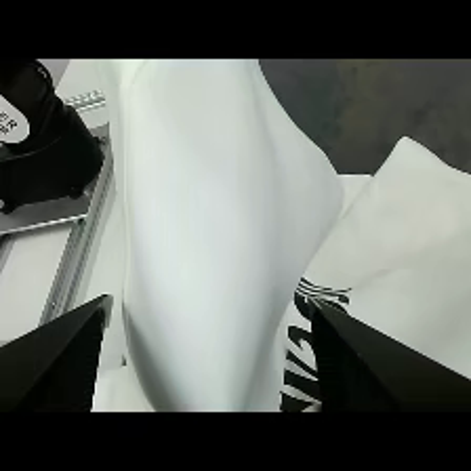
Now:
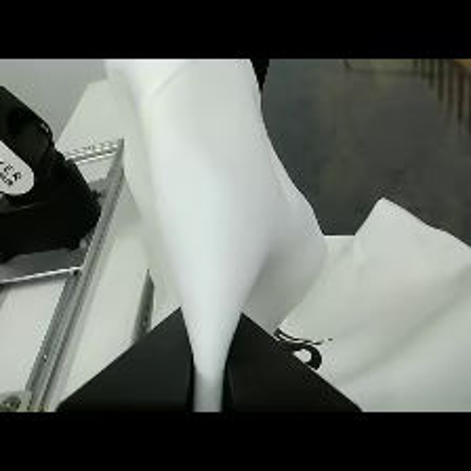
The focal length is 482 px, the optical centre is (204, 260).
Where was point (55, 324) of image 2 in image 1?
[62, 273]
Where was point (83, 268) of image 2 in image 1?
[87, 215]
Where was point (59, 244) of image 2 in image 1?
[62, 193]
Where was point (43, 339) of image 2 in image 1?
[50, 288]
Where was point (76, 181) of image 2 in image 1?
[76, 127]
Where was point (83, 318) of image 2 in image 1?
[89, 266]
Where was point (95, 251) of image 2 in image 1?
[99, 199]
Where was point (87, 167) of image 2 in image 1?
[86, 114]
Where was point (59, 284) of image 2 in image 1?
[65, 234]
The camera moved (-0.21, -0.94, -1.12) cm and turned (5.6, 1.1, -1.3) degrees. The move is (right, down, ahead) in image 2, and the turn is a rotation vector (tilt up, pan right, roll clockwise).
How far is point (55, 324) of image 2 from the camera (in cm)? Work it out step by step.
In image 1: (62, 273)
Lens distortion: small
Corrected for the turn = (62, 273) rotated by (-5.6, -1.1, 1.3) degrees = (50, 317)
Shift in y = 317 − 324 = -7 px, too small to triangulate
Depth by eye ≈ 55.9 cm
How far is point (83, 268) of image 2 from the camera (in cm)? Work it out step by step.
In image 1: (87, 215)
Lens distortion: small
Corrected for the turn = (87, 215) rotated by (-5.6, -1.1, 1.3) degrees = (78, 259)
Shift in y = 259 − 268 = -9 px, too small to triangulate
Depth by eye ≈ 60.7 cm
